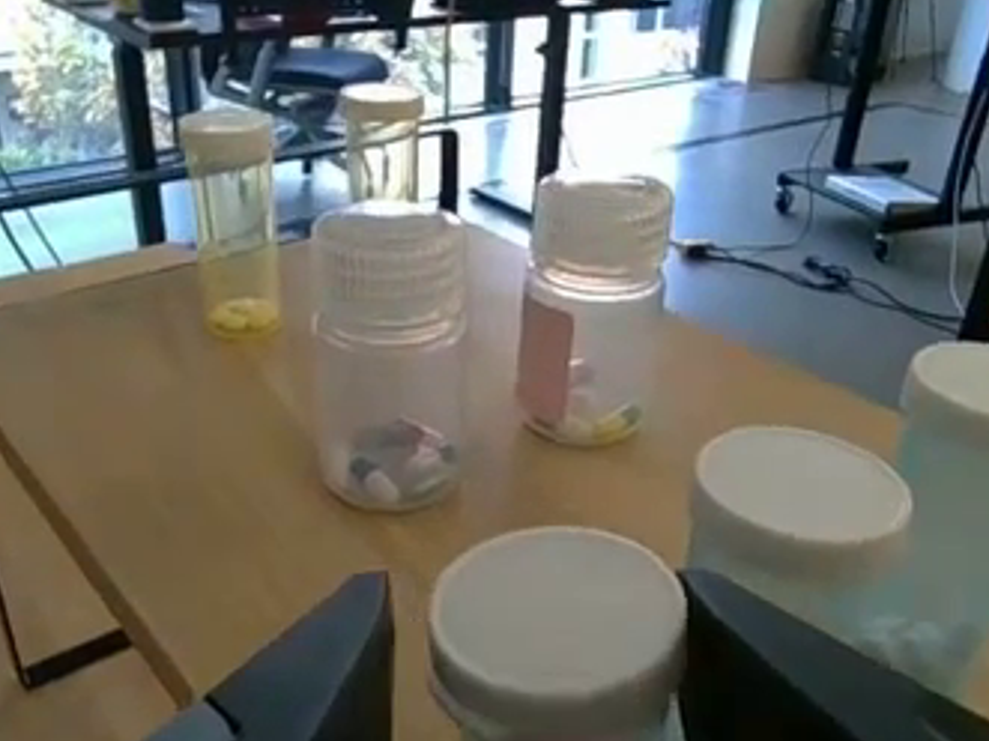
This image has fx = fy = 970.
Cropping slivers off the image's lower edge, which object is lost sooner, the white cap @ column 560, row 608 or the medicine bottle @ column 599, row 243?
A: the medicine bottle
B: the white cap
B
After rotating the image 180 degrees, would the medicine bottle @ column 599, row 243 be shown lower than the white cap @ column 560, row 608?
A: no
B: yes
B
